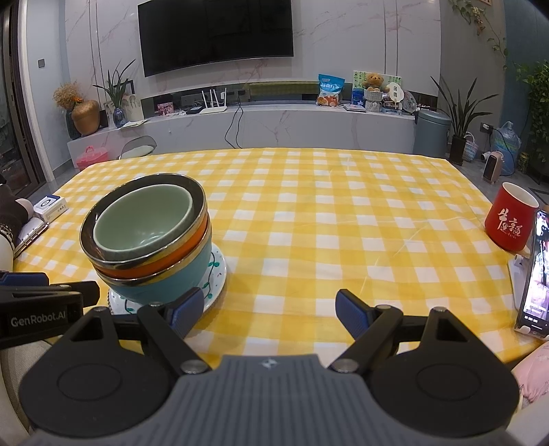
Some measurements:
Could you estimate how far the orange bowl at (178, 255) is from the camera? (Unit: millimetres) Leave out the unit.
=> 187
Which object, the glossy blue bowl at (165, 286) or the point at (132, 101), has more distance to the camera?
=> point at (132, 101)
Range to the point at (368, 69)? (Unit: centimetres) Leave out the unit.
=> 151.1
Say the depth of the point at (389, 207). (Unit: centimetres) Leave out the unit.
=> 39.4
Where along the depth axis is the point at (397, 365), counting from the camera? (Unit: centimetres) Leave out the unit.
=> 5.3
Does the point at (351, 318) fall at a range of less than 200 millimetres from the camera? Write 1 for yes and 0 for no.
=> 1
